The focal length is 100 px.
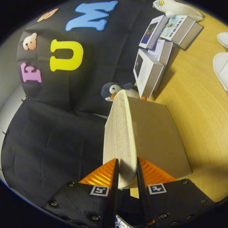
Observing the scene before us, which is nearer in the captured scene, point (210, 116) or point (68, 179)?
point (210, 116)

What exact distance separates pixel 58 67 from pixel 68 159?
0.975 meters

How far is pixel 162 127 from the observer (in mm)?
230

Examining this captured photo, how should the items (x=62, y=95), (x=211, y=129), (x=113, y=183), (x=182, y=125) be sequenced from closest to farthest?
(x=113, y=183) → (x=211, y=129) → (x=182, y=125) → (x=62, y=95)

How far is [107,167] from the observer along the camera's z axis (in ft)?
0.364

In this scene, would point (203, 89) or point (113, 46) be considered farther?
point (113, 46)

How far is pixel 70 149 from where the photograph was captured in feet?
2.923

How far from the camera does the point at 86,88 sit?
3.087ft

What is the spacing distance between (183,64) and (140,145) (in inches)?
12.57

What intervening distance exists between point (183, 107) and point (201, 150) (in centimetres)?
14.7

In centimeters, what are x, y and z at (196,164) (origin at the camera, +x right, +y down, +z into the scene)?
(18.4, 13.2, 15.5)

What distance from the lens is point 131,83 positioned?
490 millimetres

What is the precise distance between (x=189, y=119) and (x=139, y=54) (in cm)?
44.6

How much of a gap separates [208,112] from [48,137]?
1.204 meters

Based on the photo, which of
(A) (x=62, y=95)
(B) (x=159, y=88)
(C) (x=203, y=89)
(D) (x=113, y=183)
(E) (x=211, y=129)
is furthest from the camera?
(A) (x=62, y=95)

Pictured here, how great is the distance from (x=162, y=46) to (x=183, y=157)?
1.308 feet

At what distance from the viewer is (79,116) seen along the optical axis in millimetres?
1135

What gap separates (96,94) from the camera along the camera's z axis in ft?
3.242

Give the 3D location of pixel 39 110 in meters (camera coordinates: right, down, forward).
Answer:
(-0.961, -0.065, 1.088)

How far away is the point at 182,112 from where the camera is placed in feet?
0.808

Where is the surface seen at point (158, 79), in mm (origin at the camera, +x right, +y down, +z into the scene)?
(159, -146, 338)

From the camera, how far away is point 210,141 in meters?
0.137

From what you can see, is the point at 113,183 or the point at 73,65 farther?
the point at 73,65
